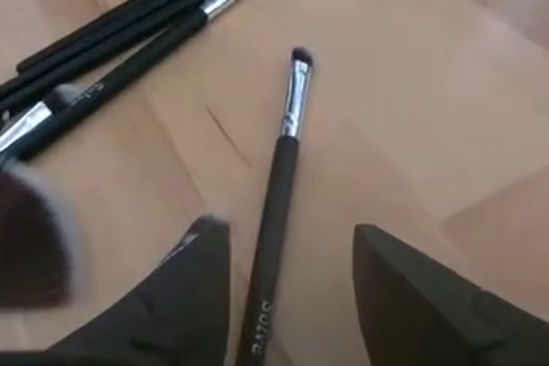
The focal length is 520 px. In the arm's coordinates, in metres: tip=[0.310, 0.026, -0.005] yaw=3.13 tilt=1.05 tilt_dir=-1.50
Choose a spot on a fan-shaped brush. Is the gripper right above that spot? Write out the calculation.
Fan-shaped brush: at (13, 243)
Where the gripper would land: (301, 274)
Offset right in the image ≈ -0.072 m
Offset up in the image ≈ 0.011 m
Image right, in the arm's axes = (cos(yaw), sin(yaw)) = (cos(3.13), sin(3.13)) = (-1.000, 0.012)
Image up, in the arm's axes = (-sin(yaw), cos(yaw)) = (-0.012, -1.000)
Move = offset right × image right + offset up × image up = -0.072 × (-1.000, 0.012) + 0.011 × (-0.012, -1.000) = (0.072, -0.012) m
New position = tip + move = (0.310, 0.026) + (0.072, -0.012) = (0.382, 0.014) m
Distance to move = √(0.072² + (-0.012)²) = 0.073 m
Lined up (within 0.02 m)? 0.073 ≥ 0.02, so no
